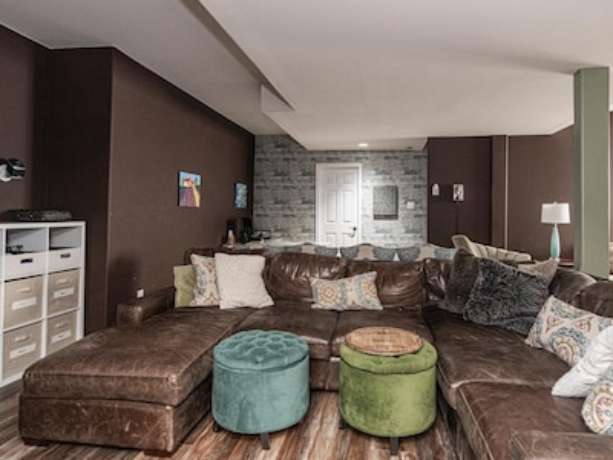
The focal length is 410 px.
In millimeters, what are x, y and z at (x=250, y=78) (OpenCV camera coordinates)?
(-596, -1672, 4557)

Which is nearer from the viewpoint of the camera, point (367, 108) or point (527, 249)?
point (367, 108)

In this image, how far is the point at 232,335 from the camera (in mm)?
2768

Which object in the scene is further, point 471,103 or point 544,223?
point 544,223

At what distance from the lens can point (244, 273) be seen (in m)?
3.38

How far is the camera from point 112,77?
3777 mm

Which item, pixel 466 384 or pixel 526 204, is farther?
pixel 526 204

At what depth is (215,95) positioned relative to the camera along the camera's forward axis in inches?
208

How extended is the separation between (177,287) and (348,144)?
455 cm

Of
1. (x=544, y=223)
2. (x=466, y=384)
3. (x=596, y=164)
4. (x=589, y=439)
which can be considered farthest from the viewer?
(x=544, y=223)

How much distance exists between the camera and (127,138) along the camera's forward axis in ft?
13.3

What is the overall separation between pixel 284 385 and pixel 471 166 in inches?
208

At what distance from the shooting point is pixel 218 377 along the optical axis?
2.20 meters

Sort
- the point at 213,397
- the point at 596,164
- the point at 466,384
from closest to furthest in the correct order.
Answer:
the point at 466,384 < the point at 213,397 < the point at 596,164

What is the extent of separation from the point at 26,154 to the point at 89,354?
7.65ft

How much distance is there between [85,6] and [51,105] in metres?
1.19

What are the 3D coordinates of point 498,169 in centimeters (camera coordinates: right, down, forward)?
(298, -93, 603)

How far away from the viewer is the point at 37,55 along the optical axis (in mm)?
3749

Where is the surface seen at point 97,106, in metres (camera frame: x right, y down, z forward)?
(-1.85, -1.11, 3.81)

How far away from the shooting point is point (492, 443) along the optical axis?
1.39m

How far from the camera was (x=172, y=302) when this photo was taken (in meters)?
3.34

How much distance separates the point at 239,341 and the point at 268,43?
2.06 metres

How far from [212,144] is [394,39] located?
147 inches
